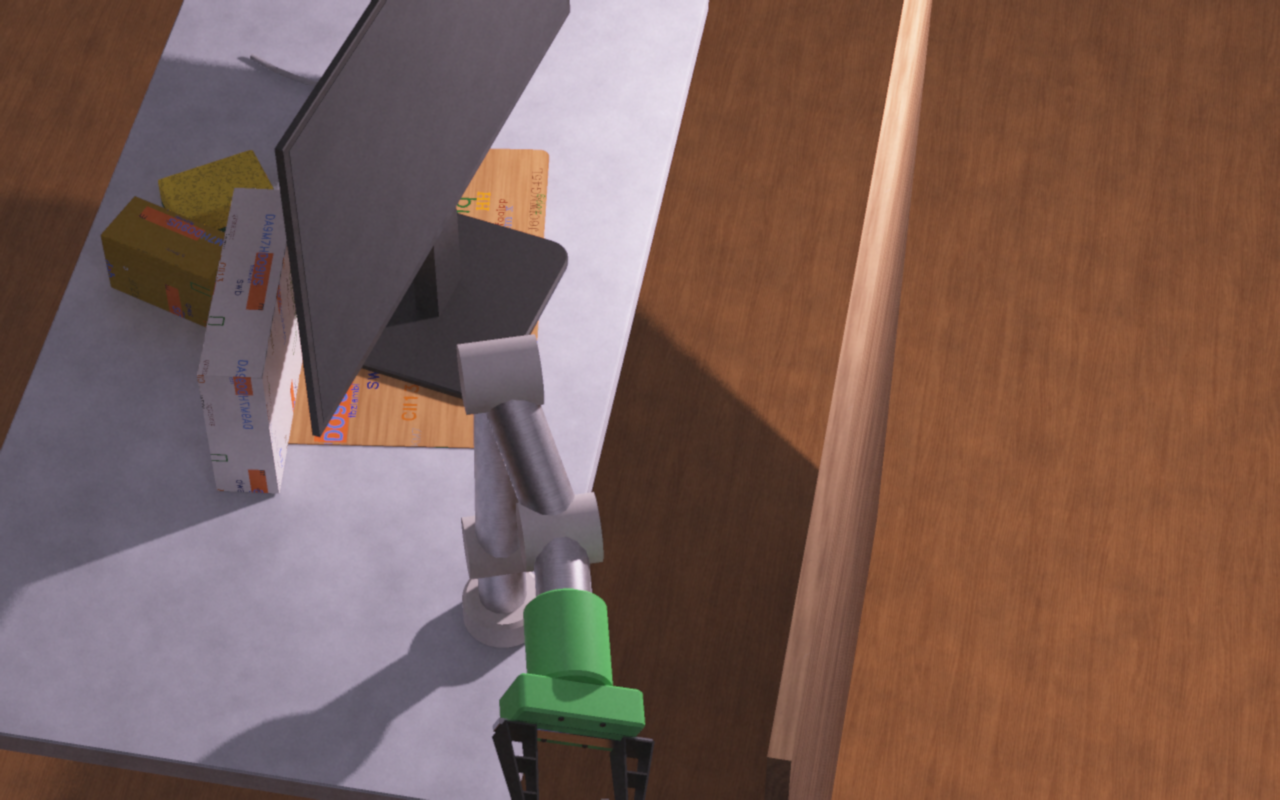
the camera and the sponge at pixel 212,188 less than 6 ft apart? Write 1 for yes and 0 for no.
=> 0
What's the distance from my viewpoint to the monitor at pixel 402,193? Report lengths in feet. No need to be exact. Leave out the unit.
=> 9
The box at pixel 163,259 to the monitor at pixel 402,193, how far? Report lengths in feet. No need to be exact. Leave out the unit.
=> 1
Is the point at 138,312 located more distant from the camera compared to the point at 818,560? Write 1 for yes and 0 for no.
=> 1
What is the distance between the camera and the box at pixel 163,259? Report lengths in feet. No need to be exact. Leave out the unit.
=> 9
